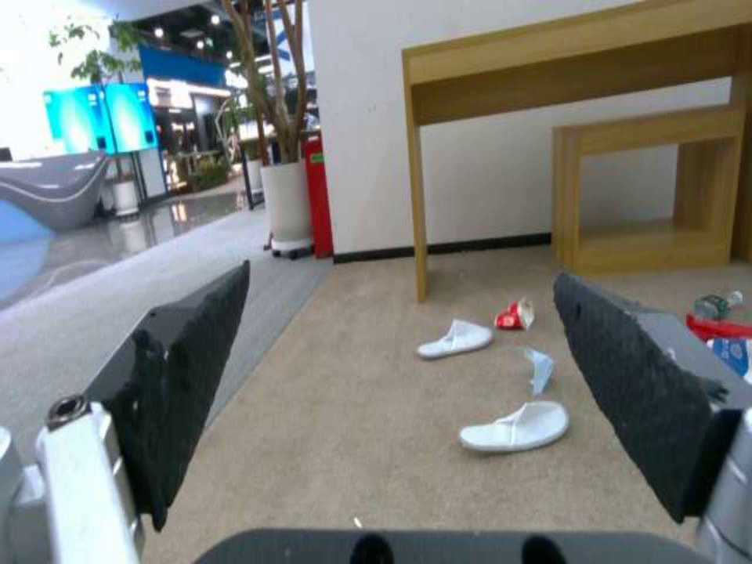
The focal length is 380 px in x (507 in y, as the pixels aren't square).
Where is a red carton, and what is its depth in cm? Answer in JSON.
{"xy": [513, 315], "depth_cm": 127.0}
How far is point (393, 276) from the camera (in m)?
1.908
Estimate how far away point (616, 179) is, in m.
1.880
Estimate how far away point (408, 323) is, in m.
1.424
